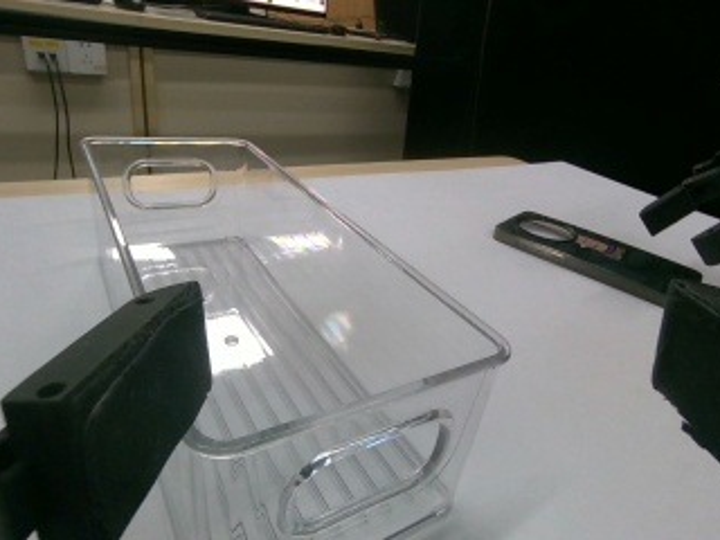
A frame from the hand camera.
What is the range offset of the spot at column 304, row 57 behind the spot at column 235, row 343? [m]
0.97m
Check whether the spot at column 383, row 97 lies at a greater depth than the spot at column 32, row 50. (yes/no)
yes
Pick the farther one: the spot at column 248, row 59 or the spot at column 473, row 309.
the spot at column 248, row 59
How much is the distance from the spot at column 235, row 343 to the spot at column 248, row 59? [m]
1.50m
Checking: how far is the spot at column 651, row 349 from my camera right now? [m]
0.30m
